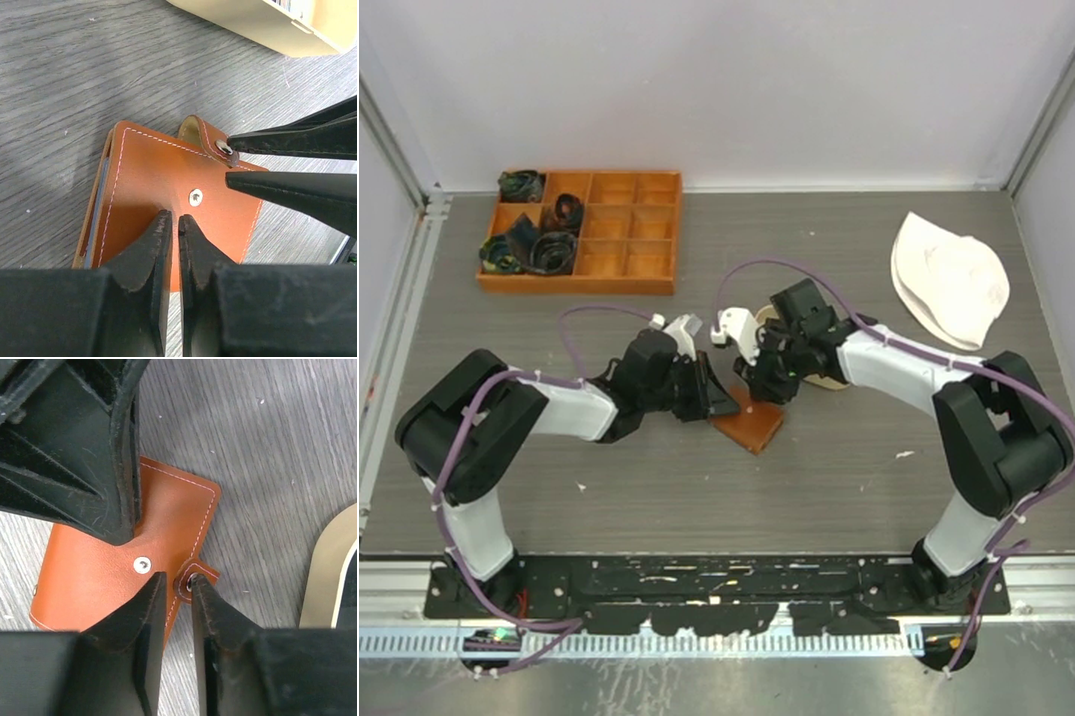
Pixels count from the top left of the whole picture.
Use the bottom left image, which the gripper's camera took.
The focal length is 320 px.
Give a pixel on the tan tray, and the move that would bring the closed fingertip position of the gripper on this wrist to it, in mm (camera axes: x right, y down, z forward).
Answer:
(324, 553), offset (72, -12, 6)

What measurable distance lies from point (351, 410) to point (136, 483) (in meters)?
0.12

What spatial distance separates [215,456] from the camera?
0.559 feet

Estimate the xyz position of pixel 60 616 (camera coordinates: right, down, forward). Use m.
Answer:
(-0.062, 0.041, 0.169)

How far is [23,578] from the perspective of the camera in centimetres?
18.7

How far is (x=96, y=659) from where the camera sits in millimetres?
42

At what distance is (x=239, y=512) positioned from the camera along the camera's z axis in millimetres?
175

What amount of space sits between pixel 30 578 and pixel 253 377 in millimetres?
164

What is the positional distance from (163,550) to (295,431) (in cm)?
9.2

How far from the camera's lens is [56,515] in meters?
0.13

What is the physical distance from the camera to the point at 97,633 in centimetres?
8.0

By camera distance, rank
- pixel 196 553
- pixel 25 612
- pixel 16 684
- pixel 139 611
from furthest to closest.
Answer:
pixel 25 612 > pixel 196 553 > pixel 139 611 > pixel 16 684

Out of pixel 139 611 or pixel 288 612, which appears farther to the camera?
pixel 288 612

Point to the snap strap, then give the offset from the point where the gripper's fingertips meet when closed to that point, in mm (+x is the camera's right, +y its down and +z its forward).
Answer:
[197,566], offset (10, -5, 17)

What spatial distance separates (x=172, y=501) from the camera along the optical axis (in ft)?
0.53

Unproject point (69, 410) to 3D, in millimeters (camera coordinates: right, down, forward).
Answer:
(-32, -37, 94)

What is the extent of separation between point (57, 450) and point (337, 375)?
142 millimetres

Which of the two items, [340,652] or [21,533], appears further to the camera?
[21,533]

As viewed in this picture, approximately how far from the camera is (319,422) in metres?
0.17
